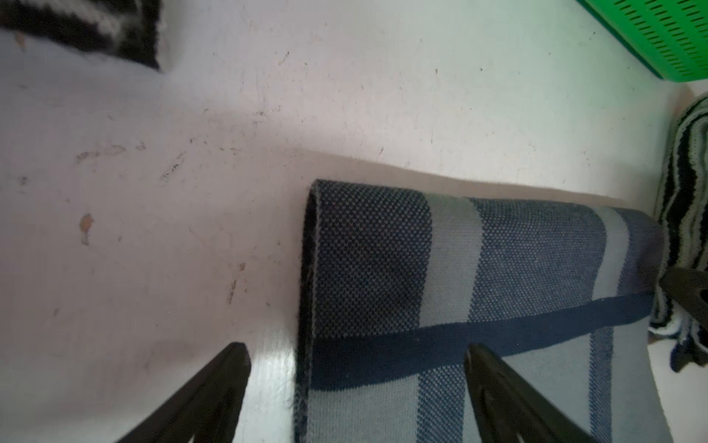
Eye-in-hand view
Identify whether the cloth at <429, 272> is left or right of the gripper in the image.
The answer is right.
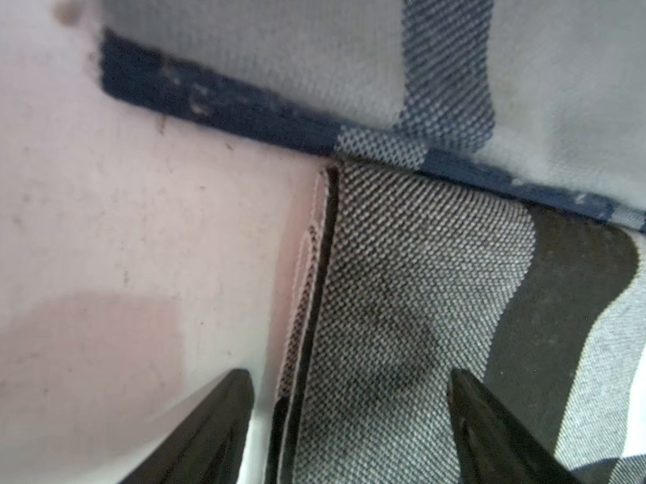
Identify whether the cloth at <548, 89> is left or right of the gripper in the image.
The answer is right.
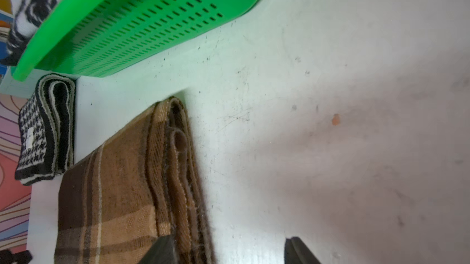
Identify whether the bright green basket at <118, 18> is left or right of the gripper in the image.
The answer is left.
